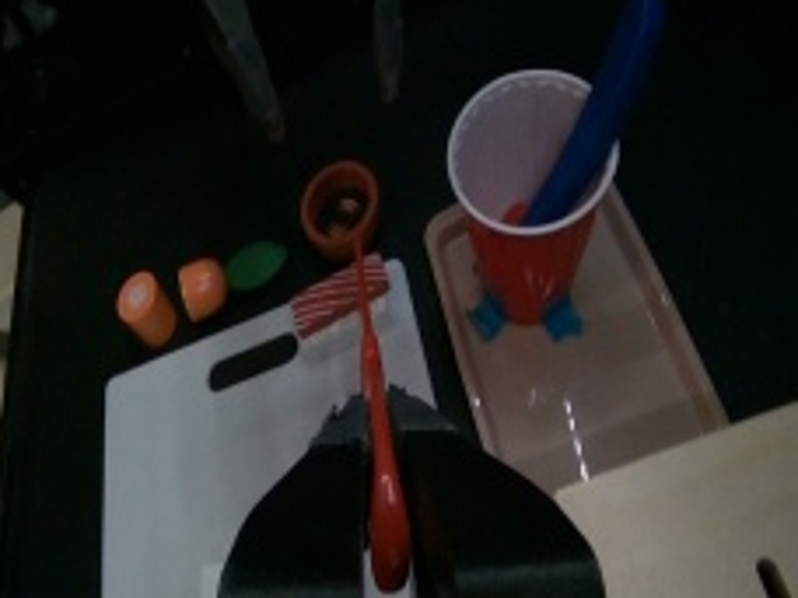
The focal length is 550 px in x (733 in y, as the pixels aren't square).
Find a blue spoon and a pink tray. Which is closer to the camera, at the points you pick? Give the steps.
Blue spoon: at (628, 57), depth ≈ 29.7 cm
Pink tray: at (635, 386), depth ≈ 38.4 cm
Comparison: 29.7 < 38.4
Answer: blue spoon
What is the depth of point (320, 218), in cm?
48.7
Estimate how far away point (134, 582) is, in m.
0.419
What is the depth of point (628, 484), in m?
0.260
